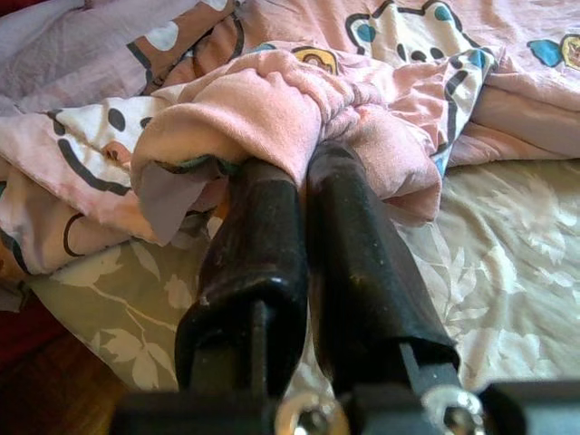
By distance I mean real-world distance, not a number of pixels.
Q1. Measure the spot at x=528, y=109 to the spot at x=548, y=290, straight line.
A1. 19 cm

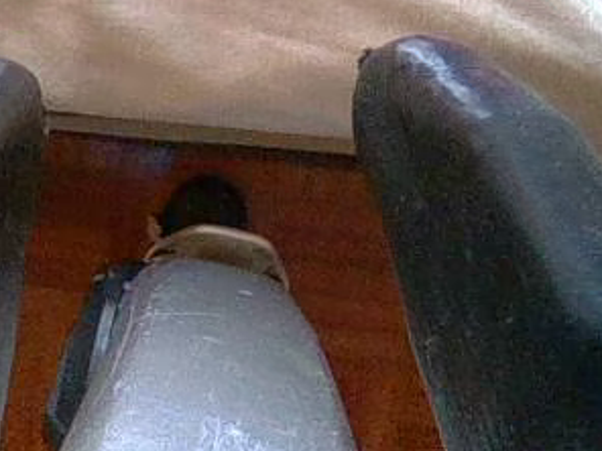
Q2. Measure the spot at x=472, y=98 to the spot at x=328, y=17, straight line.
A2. 17 cm

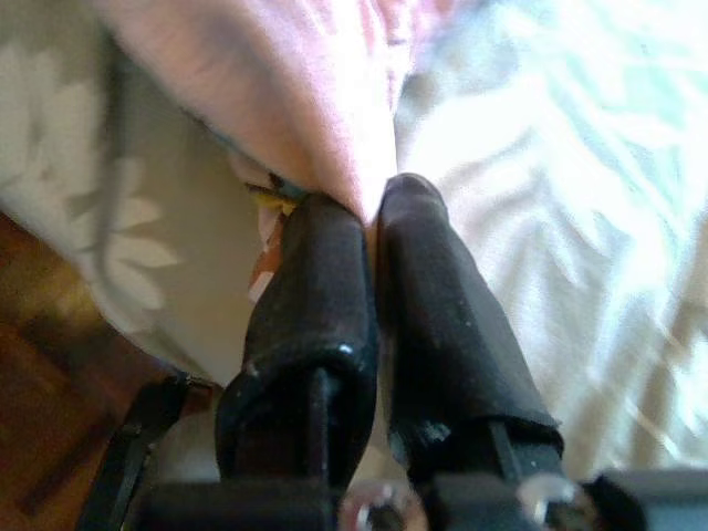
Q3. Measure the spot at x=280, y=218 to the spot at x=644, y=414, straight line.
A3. 13 cm

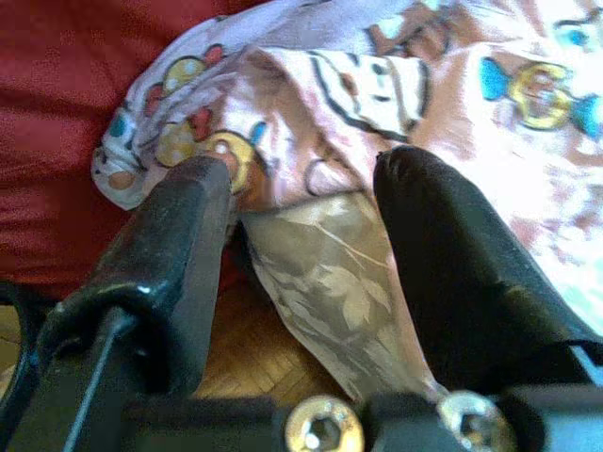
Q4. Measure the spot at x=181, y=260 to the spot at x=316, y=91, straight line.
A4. 37 cm

